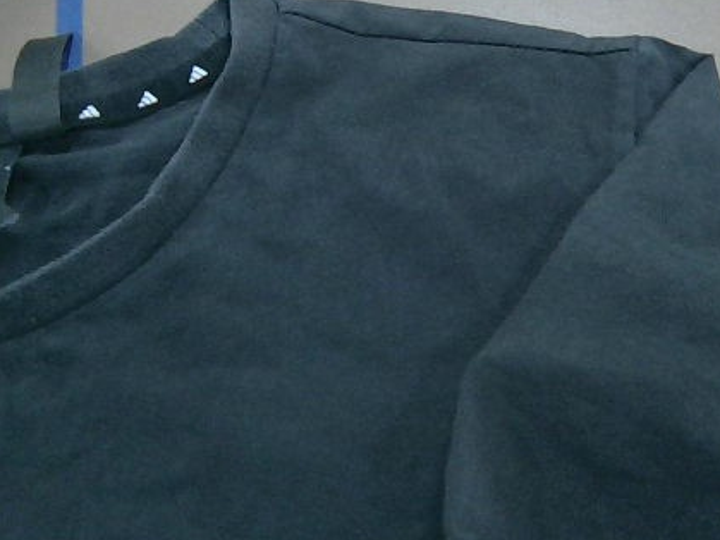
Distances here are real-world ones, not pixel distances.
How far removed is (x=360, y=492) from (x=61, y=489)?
3.11 inches

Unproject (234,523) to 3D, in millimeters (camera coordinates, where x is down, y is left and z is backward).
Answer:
(65, 32, -210)

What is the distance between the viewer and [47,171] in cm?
26.2

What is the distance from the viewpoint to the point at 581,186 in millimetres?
246

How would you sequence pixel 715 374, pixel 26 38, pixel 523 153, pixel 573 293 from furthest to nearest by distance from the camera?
pixel 26 38
pixel 523 153
pixel 573 293
pixel 715 374

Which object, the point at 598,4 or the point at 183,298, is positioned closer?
the point at 183,298

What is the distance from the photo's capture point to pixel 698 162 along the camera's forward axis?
240 millimetres

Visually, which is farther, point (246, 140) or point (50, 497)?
point (246, 140)

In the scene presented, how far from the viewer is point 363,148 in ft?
0.85

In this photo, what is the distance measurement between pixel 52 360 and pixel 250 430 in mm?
62

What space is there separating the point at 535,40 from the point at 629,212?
0.07 meters

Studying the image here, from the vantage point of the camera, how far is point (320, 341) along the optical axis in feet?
0.77

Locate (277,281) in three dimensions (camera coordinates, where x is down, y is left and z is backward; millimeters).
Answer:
(3, 25, -243)

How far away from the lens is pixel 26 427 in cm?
22.7

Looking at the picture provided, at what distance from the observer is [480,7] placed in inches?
11.22

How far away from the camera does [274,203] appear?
253mm

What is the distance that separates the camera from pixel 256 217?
251 mm

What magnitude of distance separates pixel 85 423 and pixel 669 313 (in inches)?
6.49

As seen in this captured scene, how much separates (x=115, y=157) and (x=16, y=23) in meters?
0.08

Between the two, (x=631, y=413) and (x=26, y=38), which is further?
(x=26, y=38)

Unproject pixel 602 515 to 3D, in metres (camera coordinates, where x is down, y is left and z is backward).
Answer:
(0.062, -0.061, -0.202)

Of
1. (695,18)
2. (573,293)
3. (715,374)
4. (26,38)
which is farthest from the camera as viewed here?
(26,38)

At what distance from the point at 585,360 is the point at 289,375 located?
8.3 centimetres
